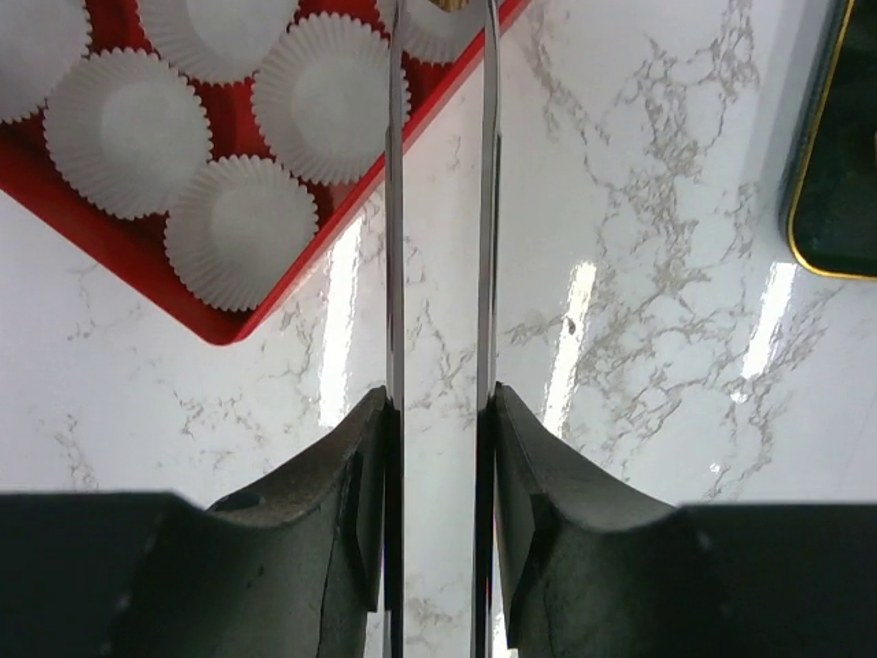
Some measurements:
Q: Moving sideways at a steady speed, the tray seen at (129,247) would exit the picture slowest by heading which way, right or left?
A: right
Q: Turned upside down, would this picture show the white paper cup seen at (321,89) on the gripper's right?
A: yes
